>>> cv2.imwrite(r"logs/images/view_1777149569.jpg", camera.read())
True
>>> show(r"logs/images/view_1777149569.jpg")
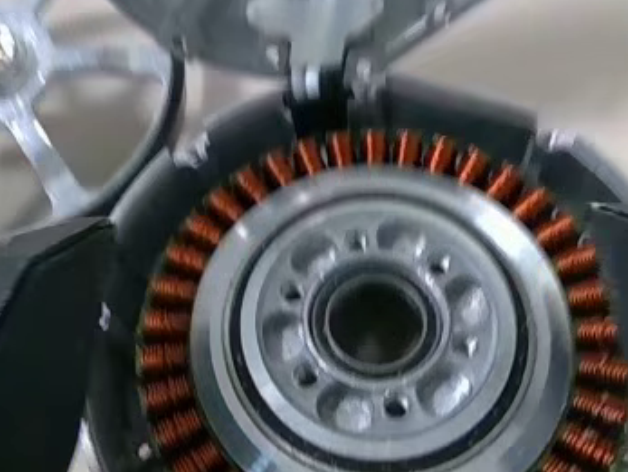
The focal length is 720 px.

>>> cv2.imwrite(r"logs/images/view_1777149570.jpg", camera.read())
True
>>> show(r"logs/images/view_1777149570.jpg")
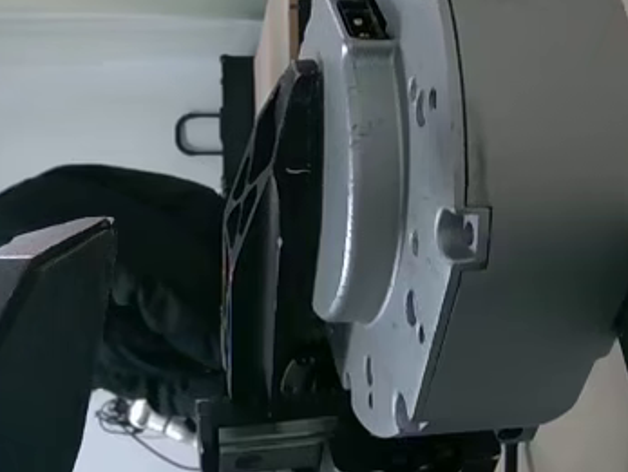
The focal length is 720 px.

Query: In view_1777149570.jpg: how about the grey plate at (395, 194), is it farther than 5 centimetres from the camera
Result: Yes.
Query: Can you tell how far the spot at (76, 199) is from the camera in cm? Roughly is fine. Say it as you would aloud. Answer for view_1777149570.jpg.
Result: Ninety-six centimetres.
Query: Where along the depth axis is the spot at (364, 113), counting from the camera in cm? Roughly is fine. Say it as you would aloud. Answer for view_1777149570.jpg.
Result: Nine centimetres.
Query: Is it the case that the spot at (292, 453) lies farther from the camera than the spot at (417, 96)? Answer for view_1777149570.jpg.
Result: Yes.
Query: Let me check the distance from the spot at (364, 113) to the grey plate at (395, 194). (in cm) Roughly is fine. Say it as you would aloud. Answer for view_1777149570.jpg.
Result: One centimetre.
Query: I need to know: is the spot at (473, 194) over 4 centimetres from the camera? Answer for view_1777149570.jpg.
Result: Yes.
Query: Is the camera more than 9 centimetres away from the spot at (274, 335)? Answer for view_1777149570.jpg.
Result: Yes.
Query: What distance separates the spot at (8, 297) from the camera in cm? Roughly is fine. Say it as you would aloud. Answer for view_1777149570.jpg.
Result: Seven centimetres.
